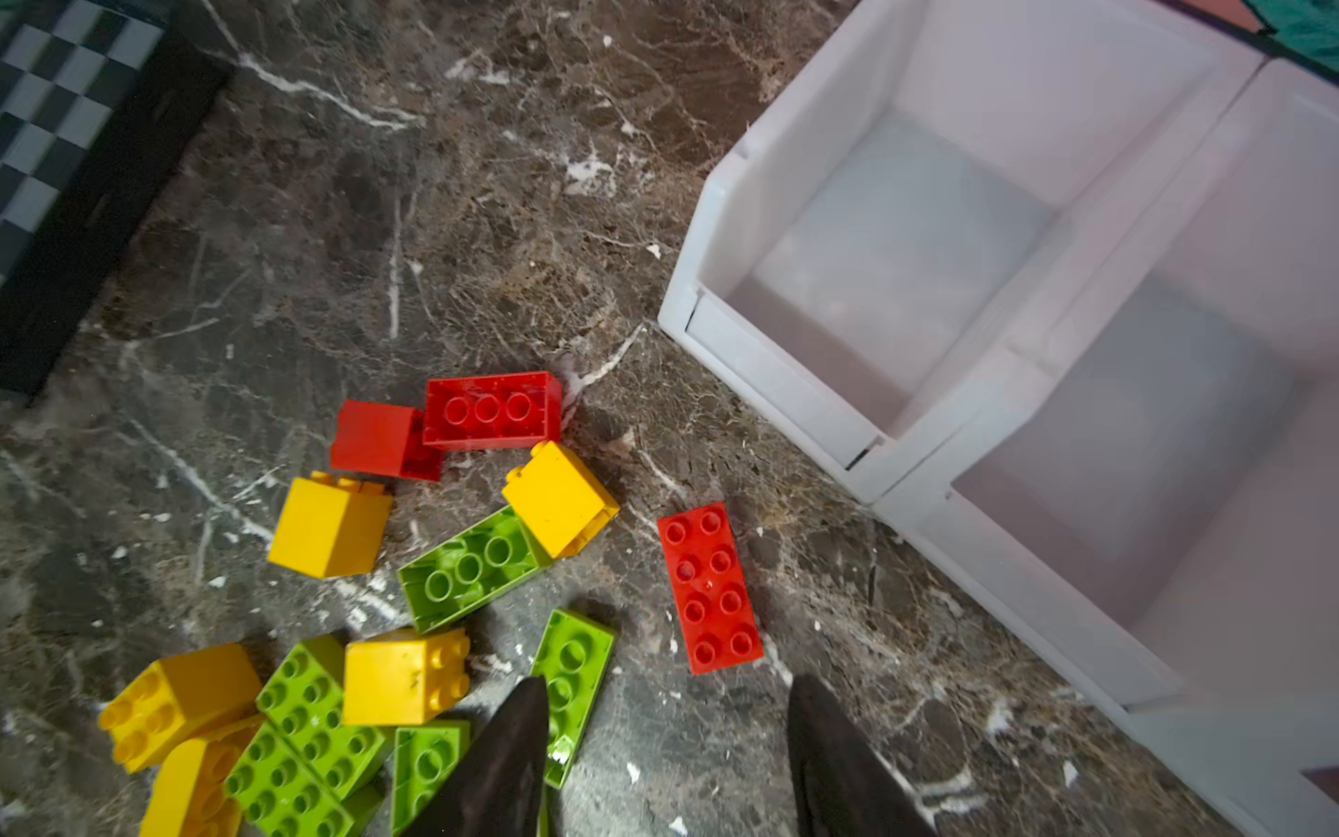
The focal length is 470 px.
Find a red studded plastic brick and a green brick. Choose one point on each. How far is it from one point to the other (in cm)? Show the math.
Red studded plastic brick: pixel (722, 643), depth ≈ 20.2 cm
Green brick: pixel (467, 570), depth ≈ 22.4 cm
Gap in the image plane ≈ 12.1 cm
Depth gap = 22.4 - 20.2 = 2.2 cm
Distance = √(gap in the image plane² + depth gap²) = √(12.1² + 2.2²) = 12.3 cm
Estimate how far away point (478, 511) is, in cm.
24.5
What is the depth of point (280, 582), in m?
0.25
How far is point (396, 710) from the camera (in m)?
0.20
